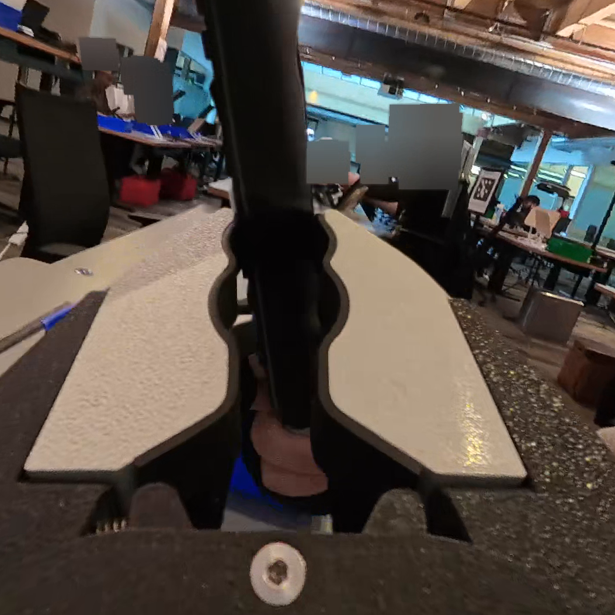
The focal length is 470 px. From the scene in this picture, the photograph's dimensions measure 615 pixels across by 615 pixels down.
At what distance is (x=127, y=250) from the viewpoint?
109.0 cm

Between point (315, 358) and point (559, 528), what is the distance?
79mm

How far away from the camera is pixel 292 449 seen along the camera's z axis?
0.228 meters

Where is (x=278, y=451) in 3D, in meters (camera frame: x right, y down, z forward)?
(-0.015, 0.064, 0.229)

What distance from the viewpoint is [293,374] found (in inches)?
5.44

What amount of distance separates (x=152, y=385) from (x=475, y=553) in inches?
1.93

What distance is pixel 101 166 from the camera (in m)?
1.556

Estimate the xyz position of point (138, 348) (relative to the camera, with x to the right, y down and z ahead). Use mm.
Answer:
(-30, 7, 81)

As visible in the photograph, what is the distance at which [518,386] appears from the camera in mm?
81

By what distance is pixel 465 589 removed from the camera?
0.054 metres

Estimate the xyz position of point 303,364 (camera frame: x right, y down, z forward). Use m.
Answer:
(-0.002, 0.015, 0.137)

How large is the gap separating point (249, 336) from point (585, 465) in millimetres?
158

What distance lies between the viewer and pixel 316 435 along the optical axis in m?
0.082

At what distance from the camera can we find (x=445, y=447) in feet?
0.234

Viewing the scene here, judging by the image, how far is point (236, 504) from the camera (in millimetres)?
439
